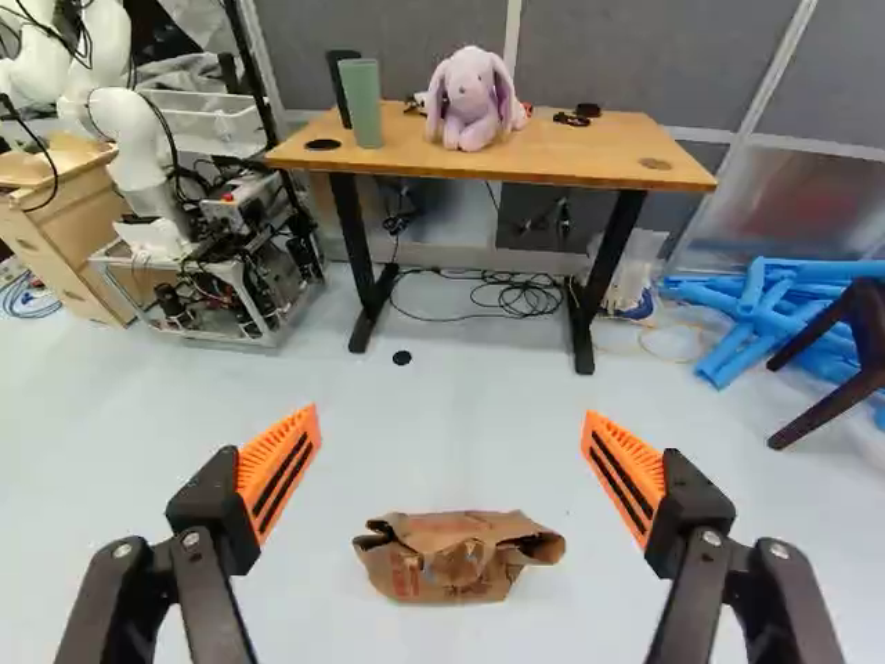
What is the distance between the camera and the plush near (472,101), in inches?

Approx. 30.3 inches

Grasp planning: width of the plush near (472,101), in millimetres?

Approx. 235 millimetres

